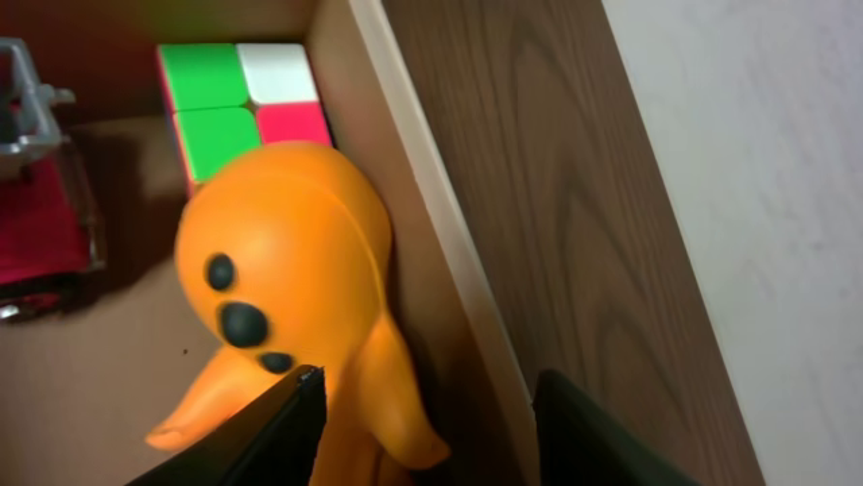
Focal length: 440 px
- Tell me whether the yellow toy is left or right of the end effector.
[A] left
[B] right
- [A]
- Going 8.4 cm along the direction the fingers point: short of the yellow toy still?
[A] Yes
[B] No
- [B]
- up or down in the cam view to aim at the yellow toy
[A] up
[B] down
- [A]
